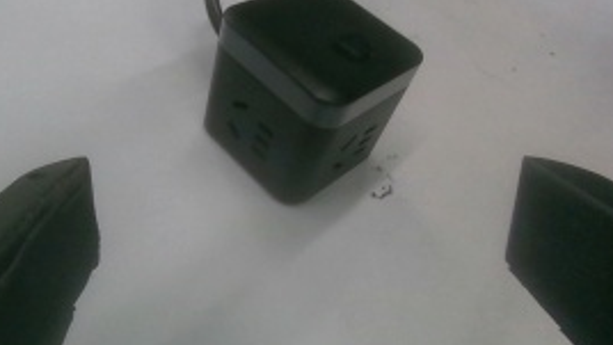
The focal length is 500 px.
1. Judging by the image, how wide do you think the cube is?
Around 7.9 cm across.
